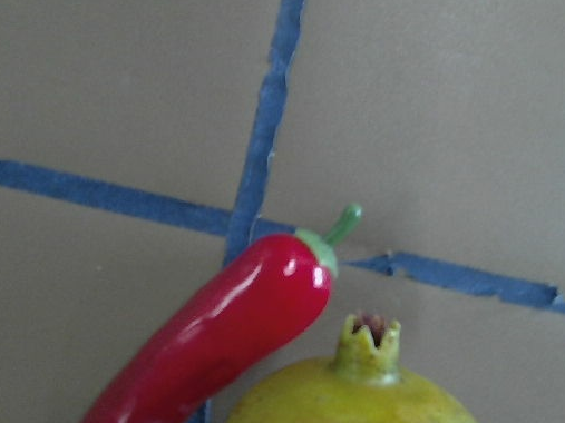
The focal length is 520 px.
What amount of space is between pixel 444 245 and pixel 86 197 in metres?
0.135

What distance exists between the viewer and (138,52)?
0.636 feet

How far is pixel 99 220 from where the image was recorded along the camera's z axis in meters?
0.189

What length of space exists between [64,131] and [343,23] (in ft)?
0.369

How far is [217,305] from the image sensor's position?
16.2 cm

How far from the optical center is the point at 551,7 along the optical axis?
0.674 ft

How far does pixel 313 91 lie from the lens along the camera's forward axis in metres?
0.197

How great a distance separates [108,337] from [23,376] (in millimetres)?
32

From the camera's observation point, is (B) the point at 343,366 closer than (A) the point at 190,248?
Yes

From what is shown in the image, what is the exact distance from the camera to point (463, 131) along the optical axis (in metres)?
0.200

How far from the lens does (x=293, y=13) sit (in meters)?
0.198

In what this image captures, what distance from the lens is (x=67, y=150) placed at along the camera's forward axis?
19.0 cm

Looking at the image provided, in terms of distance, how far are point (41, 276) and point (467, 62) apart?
0.590ft

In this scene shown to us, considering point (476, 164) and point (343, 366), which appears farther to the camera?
point (476, 164)

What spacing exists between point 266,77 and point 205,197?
0.051 metres

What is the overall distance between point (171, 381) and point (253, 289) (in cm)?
3.8

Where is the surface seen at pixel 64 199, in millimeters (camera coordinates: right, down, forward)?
(-79, -4, 189)

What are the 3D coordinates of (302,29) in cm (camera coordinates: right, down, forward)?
(0.8, -7.0, 19.8)

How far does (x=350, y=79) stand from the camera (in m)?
0.198

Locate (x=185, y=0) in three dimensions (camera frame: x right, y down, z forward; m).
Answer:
(-0.036, -0.080, 0.196)
